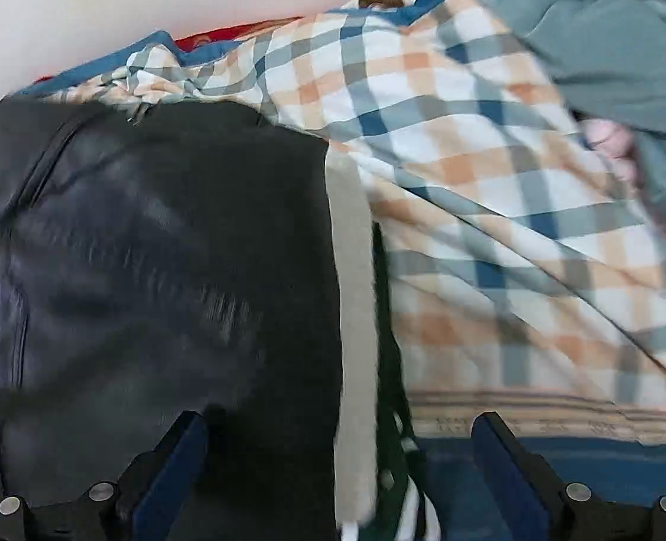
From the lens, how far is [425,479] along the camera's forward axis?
25.6 centimetres

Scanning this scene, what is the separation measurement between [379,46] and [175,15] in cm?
40.0

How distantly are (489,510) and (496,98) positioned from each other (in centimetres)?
35.4

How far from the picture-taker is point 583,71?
0.792 feet

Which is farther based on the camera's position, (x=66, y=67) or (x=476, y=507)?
(x=66, y=67)

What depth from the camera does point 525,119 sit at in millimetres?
258

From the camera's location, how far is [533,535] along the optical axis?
0.06 metres

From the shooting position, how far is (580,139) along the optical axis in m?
0.25

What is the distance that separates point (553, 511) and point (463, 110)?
0.29 m

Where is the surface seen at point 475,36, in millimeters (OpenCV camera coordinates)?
(143, -245, 294)

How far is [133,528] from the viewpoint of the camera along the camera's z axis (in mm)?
57

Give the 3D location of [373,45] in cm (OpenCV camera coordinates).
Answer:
(4.0, -23.0, 31.6)

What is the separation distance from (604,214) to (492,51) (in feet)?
0.62

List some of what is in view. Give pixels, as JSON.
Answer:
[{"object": "jacket", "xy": [152, 293]}, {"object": "folded garment", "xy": [400, 476]}]

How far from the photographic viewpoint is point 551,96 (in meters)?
0.26

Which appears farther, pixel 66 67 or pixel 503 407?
pixel 66 67

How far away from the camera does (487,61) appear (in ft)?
0.92
